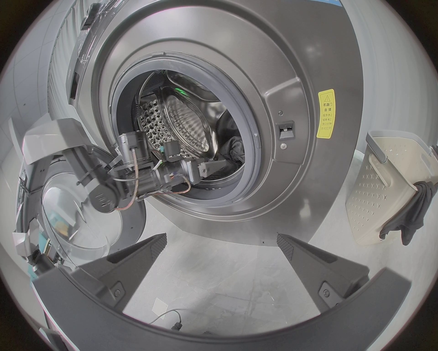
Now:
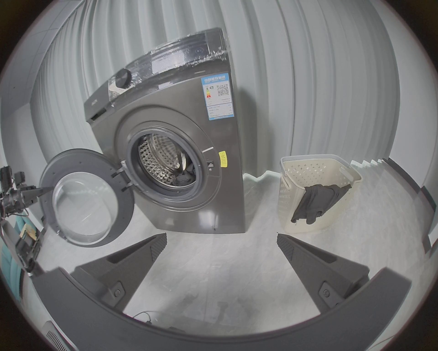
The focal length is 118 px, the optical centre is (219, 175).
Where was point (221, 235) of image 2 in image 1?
[270, 248]
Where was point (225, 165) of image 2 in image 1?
[328, 133]
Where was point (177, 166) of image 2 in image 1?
[206, 148]
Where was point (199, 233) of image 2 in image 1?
[238, 243]
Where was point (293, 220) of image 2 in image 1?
[382, 234]
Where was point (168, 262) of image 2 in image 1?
[196, 278]
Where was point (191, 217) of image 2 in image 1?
[229, 227]
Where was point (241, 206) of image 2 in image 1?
[321, 217]
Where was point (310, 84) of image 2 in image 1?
out of view
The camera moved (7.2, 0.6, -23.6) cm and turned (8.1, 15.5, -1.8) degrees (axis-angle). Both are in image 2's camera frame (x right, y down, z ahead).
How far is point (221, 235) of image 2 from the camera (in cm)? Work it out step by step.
Match in image 1: (270, 248)
Lens distortion: too large to triangulate
Depth by eye ≈ 63.9 cm
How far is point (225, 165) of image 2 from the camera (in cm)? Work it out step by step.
Match in image 1: (328, 133)
Lens distortion: too large to triangulate
Depth by eye ≈ 37.2 cm
